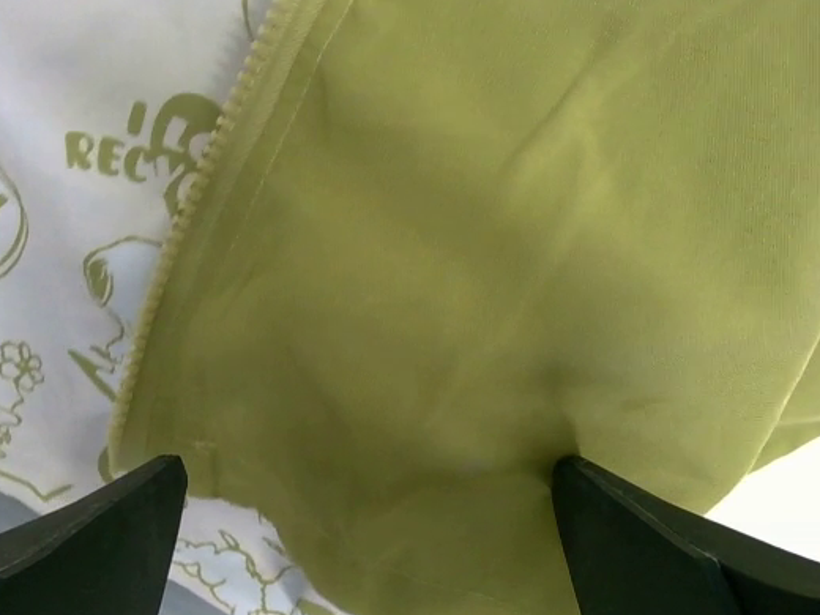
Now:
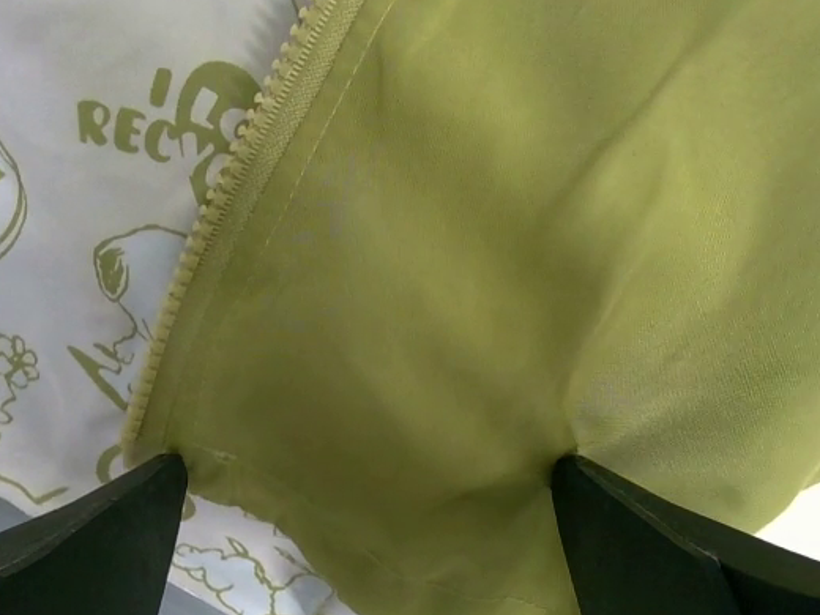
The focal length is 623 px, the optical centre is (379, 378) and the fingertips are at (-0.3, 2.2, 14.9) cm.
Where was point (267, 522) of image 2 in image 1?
[250, 509]
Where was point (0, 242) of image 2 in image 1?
[6, 259]
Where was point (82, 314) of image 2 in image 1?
[78, 320]
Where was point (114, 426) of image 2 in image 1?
[106, 423]
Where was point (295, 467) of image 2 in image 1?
[278, 458]
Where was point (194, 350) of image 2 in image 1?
[174, 347]
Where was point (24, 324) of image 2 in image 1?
[29, 331]
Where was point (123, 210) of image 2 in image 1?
[107, 225]
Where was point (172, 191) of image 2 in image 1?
[148, 207]
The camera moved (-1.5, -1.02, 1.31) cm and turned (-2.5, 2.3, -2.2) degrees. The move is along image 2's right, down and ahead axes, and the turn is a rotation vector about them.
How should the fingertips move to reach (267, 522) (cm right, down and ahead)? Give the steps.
Match in image 1: (250, 509)
Lens distortion: small
Corrected for the turn = (250, 509) rotated by (2.5, -2.3, 2.2) degrees = (220, 476)
Shift in x = 220 - 267 = -47 px
Pixels from centre = 220 - 379 = -159 px
Depth = (focal length · move right - pixels from centre · move ahead) / shift = (623 · (-1.5) - (-159) · 1.31) / (-47) = (-934.5 - (-208.29)) / (-47) = -726.21 / (-47) = 15.5 cm
Right of the camera = (x - centre x) · depth / focal length = (267 - 379) · 15.5 / 623 = -2.8 cm
Down from the camera = (y - centre y) · depth / focal length = (522 - 378) · 15.5 / 623 = 3.6 cm
Offset = (right, down, depth) - fingertips = (-2.8, 3.6, 15.5) - (-0.3, 2.2, 14.9) = (-2.5, 1.4, 0.6) cm
If I closed now, would that point be between the fingertips? maybe
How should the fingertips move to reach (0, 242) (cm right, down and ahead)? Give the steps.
Match in image 1: (6, 259)
Lens distortion: small
Corrected for the turn = (6, 259) rotated by (2.5, -2.3, 2.2) degrees = (-27, 212)
Shift in y = 212 - 242 = -30 px
Pixels from centre = 212 - 378 = -166 px
Depth = (focal length · move down - pixels from centre · move ahead) / shift = (623 · (-1.02) - (-166) · 1.31) / (-30) = (-635.46 - (-217.46)) / (-30) = -418 / (-30) = 13.9 cm
Right of the camera ≈ -8.6 cm
Down from the camera ≈ -3.1 cm
Offset = (right, down, depth) - fingertips = (-8.6, -3.1, 13.9) - (-0.3, 2.2, 14.9) = (-8.3, -5.3, -1.0) cm
If I closed now, would that point be between the fingertips? no
